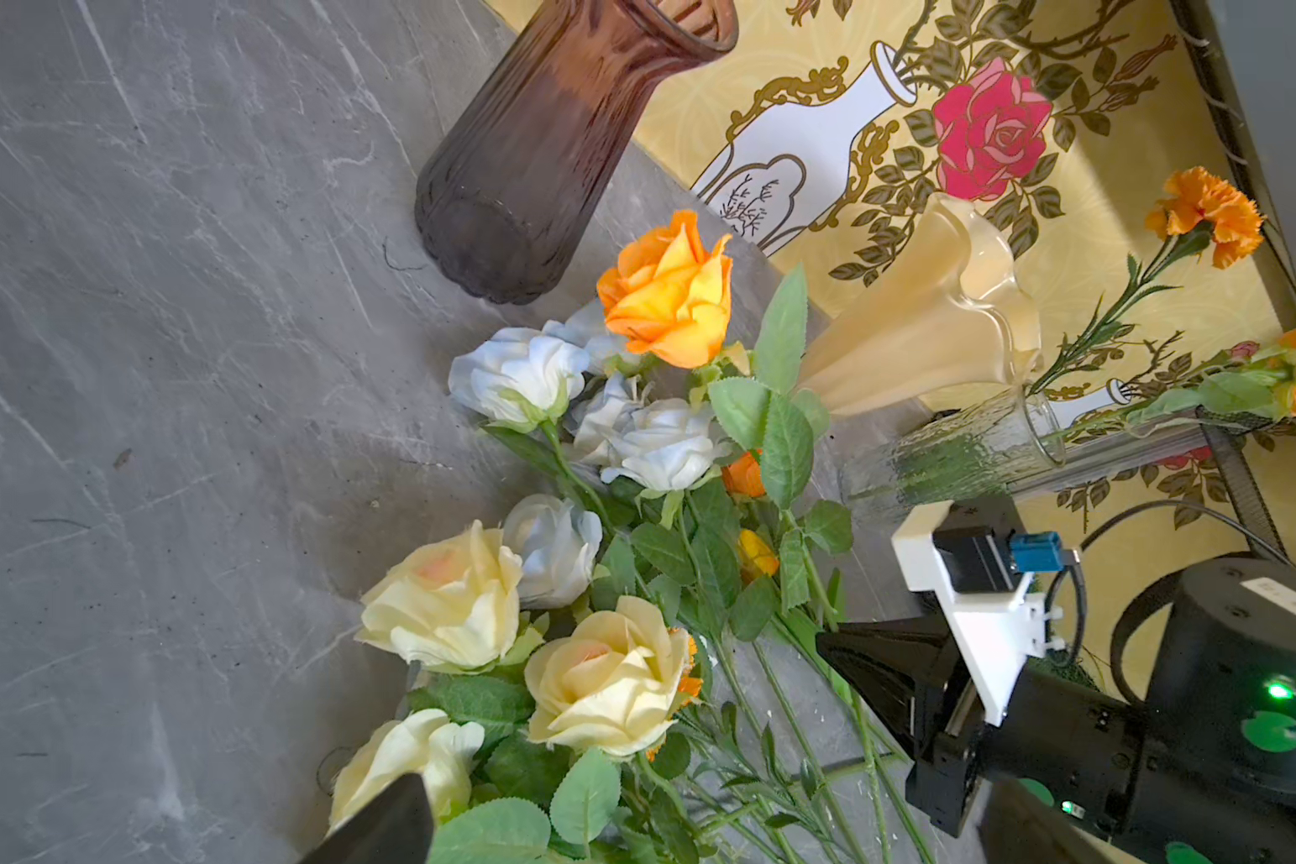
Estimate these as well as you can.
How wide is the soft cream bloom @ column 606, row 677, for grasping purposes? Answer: 0.072 m
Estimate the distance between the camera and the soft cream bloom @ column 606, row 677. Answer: 0.254 m
